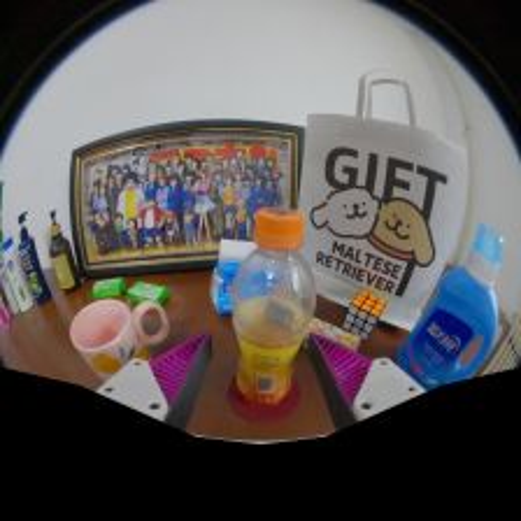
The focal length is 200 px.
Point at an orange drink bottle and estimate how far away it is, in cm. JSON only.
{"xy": [273, 294], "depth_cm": 12.5}
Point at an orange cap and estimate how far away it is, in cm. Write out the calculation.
Pixel: (275, 229)
Edge pixels: (257, 229), (303, 229)
Size in the image = 303 - 257 = 46 px
Real size ≈ 2.8 cm
Depth = focal length * real size / size in the image = 200 * 2.8 / 46 = 12.2 cm
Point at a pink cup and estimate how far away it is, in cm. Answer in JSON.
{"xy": [108, 336], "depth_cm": 21.1}
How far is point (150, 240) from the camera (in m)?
0.423
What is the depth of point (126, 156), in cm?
35.3
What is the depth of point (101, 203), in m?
0.360
